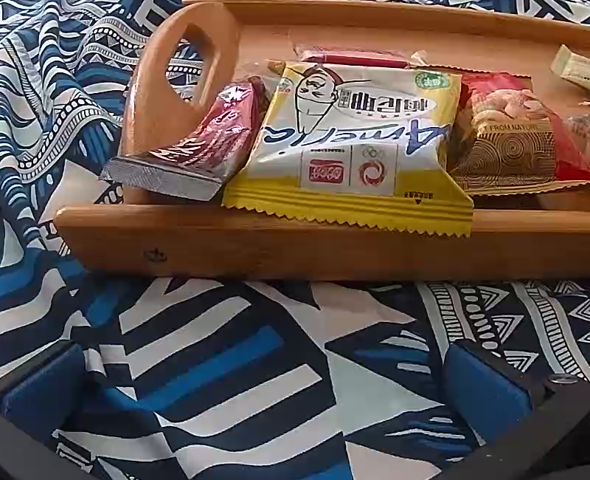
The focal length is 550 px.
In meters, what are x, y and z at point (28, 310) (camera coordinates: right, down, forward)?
(-0.082, 0.023, 0.156)

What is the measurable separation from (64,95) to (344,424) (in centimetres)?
18.6

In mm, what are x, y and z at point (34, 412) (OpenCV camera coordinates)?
(-53, 36, 101)

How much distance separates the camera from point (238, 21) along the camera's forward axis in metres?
0.35

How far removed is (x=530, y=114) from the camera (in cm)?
18.3

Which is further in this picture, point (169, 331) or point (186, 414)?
point (169, 331)

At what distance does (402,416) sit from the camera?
13.4cm

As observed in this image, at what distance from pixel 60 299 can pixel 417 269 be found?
0.11 m

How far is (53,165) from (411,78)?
14.9cm

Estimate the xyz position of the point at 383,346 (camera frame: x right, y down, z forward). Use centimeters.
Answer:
(2.5, 3.0, 15.4)

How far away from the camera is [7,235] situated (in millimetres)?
179

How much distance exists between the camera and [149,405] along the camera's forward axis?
0.447ft

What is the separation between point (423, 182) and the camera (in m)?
0.16

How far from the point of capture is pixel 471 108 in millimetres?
191

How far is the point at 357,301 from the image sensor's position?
16.9cm

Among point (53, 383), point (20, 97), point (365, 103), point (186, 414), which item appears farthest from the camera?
point (20, 97)

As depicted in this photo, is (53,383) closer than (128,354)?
Yes

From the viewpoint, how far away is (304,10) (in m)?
0.35

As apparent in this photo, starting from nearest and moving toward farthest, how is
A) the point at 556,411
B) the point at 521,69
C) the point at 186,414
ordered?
the point at 556,411 < the point at 186,414 < the point at 521,69

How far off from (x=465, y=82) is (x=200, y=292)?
13.2 cm

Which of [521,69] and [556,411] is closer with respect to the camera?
[556,411]

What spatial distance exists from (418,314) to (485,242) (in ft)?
0.10

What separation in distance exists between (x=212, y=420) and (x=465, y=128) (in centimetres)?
12.9
